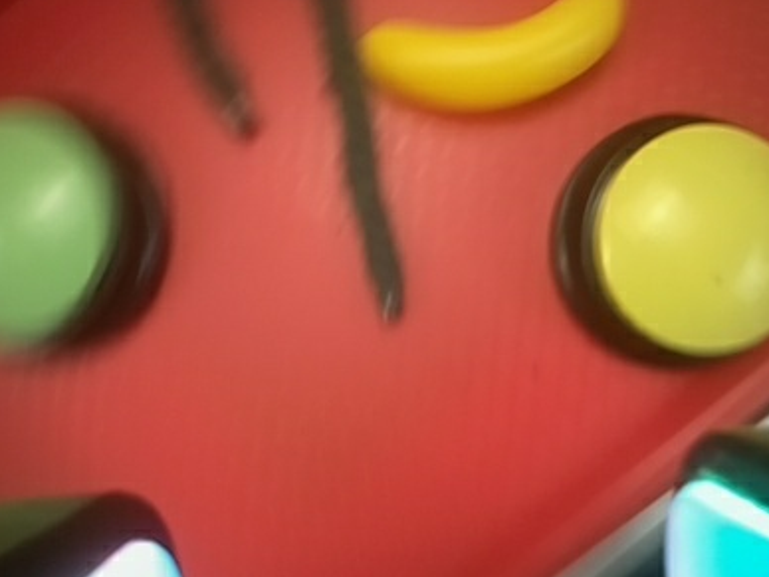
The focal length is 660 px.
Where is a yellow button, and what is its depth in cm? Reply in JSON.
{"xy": [700, 236], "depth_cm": 20.3}
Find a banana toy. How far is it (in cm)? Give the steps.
Pixel: (498, 44)
Edge pixels: (377, 85), (625, 14)
Apparent span = sqrt((625 - 377)**2 + (85 - 14)**2) = 258 px
True span ~ 9.2 cm
Distance from the camera = focal length * true span / apparent span = 660 * 9.2 / 258 = 23.5 cm
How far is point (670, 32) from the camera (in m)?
0.238
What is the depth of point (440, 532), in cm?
23.7
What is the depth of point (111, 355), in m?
0.239
